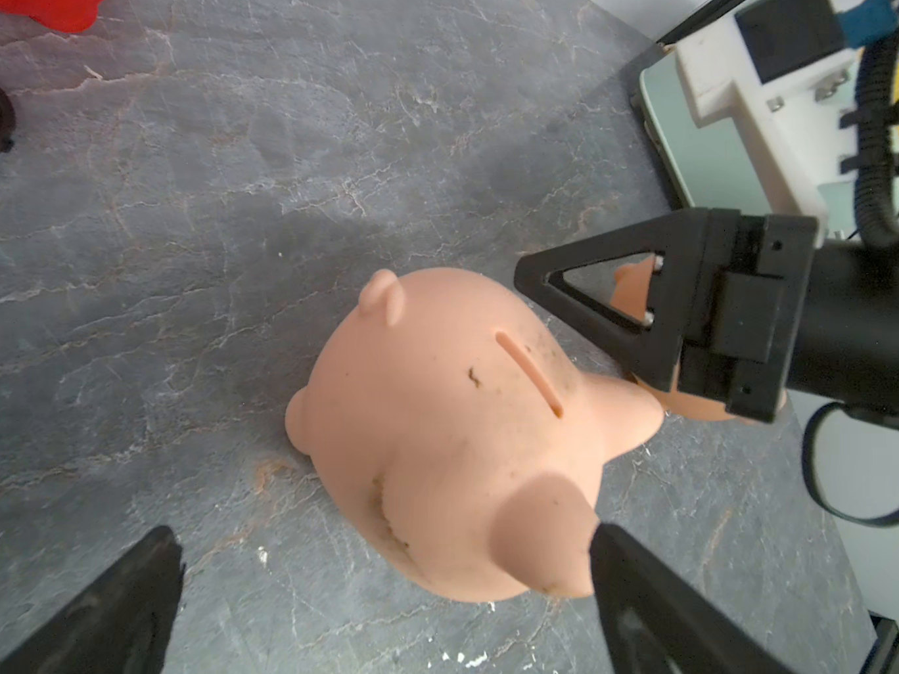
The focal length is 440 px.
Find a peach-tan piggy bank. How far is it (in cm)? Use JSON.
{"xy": [455, 430], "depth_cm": 12.7}
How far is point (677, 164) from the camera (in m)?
0.473
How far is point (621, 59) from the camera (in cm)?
54.0
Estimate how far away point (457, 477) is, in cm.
12.5
